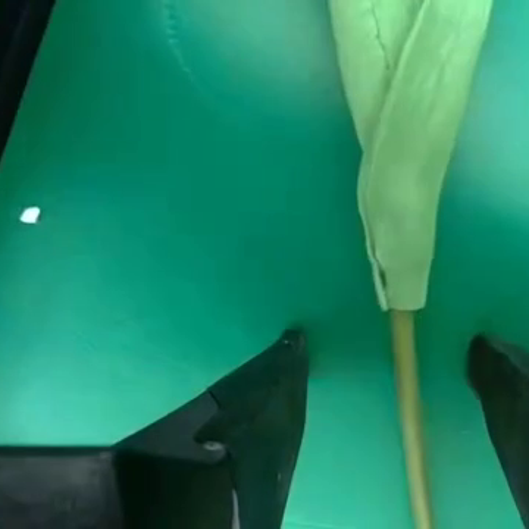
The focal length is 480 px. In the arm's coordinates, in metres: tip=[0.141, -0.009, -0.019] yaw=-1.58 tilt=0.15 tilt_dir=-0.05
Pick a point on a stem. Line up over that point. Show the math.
Stem: at (409, 412)
Going straight down, the gripper lands at: (380, 352)
Offset right in the image ≈ 0.006 m
Offset up in the image ≈ -0.013 m
Image right, in the arm's axes = (cos(yaw), sin(yaw)) = (cos(-1.58), sin(-1.58)) = (-0.009, -1.000)
Image up, in the arm's axes = (-sin(yaw), cos(yaw)) = (1.000, -0.009)
Move = offset right × image right + offset up × image up = 0.006 × (-0.009, -1.000) + (-0.013) × (1.000, -0.009) = (-0.013, -0.006) m
Goal = tip + move = (0.141, -0.009) + (-0.013, -0.006) = (0.128, -0.015) m
Length of the move = √((-0.013)² + (-0.006)²) = 0.014 m
Lined up to begin with (within 0.02 m)? 0.014 < 0.02, so yes
